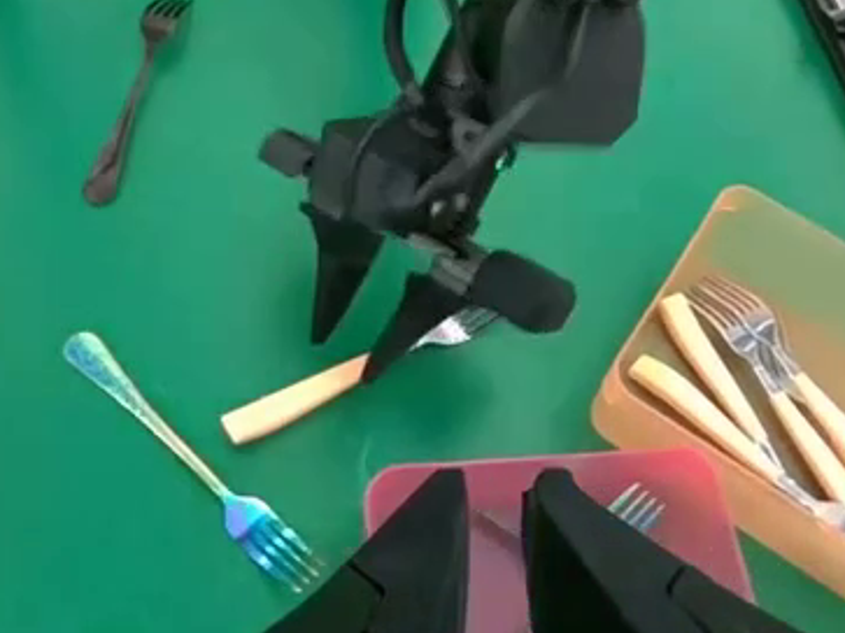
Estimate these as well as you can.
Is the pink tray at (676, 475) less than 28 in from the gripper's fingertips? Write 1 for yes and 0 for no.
1
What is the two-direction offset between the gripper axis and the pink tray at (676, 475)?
right by 5.0 in / down by 5.6 in
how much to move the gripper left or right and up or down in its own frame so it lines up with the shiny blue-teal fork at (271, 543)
left by 3.7 in / down by 7.0 in
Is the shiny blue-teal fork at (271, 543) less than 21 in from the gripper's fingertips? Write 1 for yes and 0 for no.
1
